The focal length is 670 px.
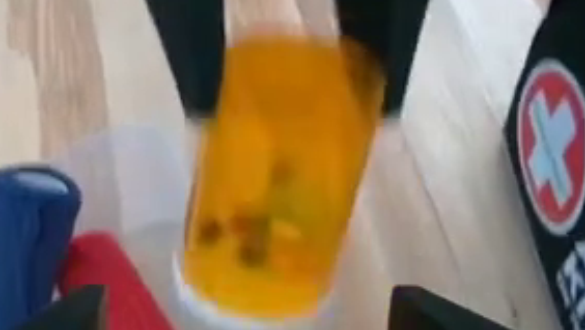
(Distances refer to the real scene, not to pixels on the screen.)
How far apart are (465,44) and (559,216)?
162mm

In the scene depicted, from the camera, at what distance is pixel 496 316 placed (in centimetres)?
33.1

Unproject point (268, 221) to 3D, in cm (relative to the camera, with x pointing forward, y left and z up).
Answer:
(13.9, 0.5, -1.2)

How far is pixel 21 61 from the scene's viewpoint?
44.1 centimetres

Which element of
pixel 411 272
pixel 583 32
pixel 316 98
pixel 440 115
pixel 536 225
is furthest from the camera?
pixel 440 115

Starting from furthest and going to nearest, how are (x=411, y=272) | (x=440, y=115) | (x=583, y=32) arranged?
(x=440, y=115)
(x=411, y=272)
(x=583, y=32)

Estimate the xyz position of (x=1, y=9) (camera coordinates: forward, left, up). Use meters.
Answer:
(0.468, 0.212, 0.114)

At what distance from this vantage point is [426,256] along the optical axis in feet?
1.144

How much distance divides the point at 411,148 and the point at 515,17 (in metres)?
0.108

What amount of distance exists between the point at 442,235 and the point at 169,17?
0.807 feet

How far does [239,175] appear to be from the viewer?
136 millimetres

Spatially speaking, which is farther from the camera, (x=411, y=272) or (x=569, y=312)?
(x=411, y=272)

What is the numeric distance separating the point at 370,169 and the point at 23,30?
0.859ft

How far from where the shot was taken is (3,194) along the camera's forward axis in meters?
0.275

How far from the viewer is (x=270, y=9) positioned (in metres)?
0.444

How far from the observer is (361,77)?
0.141 m

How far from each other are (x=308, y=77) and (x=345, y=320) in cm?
22.1

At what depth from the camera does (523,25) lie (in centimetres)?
41.7

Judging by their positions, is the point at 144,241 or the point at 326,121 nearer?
the point at 326,121

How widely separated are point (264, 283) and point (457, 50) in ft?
0.976

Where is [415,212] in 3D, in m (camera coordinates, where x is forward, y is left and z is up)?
(0.361, -0.062, -0.025)

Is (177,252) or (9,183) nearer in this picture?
(9,183)

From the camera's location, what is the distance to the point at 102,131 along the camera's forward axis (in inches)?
15.91
